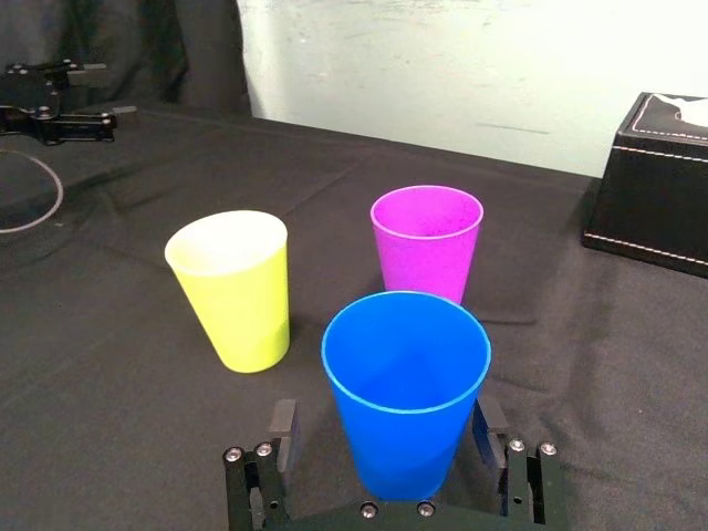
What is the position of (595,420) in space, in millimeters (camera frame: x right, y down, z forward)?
(125, 78, 228)

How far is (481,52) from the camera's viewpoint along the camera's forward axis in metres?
0.708

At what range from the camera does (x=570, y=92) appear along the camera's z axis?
0.666 m

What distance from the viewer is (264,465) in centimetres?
14.6

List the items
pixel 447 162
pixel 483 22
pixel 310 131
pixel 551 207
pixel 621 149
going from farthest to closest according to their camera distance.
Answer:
pixel 483 22 → pixel 310 131 → pixel 447 162 → pixel 551 207 → pixel 621 149

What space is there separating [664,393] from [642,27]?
1.843 ft

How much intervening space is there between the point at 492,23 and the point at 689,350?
60.1 cm

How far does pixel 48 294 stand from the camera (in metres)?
0.338

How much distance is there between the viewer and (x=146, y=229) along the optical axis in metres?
0.416

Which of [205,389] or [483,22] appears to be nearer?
[205,389]

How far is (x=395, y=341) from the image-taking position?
0.664 feet

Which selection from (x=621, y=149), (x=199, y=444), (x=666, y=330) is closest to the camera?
(x=199, y=444)

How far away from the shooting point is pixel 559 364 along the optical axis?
0.261 meters

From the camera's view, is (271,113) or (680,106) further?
(271,113)

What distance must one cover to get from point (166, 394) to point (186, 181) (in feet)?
1.042

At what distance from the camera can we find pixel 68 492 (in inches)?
8.21

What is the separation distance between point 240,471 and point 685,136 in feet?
1.106

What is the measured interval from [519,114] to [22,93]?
66.8 cm

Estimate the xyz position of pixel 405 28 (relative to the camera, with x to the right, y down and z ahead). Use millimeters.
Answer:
(82, -429, 759)

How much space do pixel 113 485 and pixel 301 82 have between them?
899mm

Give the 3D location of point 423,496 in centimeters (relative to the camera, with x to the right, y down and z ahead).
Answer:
(2.9, 10.0, 19.4)

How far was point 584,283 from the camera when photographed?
1.056 feet

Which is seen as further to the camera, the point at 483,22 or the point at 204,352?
the point at 483,22
